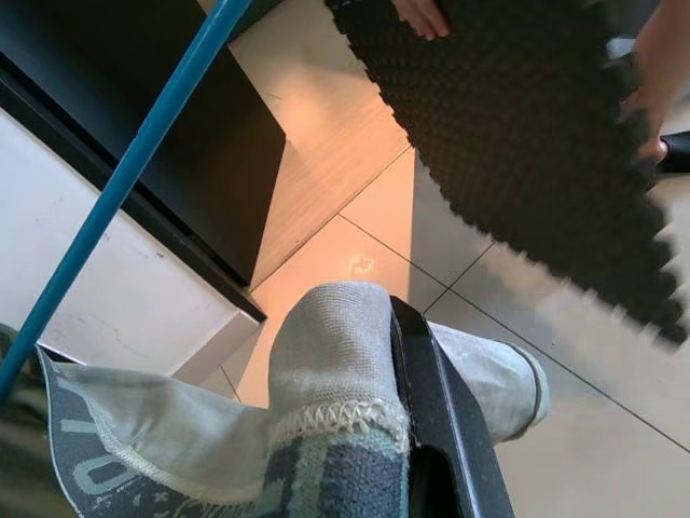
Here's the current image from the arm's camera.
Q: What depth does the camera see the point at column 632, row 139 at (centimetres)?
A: Looks like 39.8 centimetres.
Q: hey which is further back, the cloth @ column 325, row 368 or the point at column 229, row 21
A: It's the point at column 229, row 21.
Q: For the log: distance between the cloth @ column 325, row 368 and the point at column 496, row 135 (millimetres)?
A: Approximately 533 millimetres.
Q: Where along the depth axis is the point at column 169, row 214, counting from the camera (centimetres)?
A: 104.8 centimetres.
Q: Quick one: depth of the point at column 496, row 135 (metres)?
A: 0.543 metres or so.
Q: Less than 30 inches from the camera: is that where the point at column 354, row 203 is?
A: no
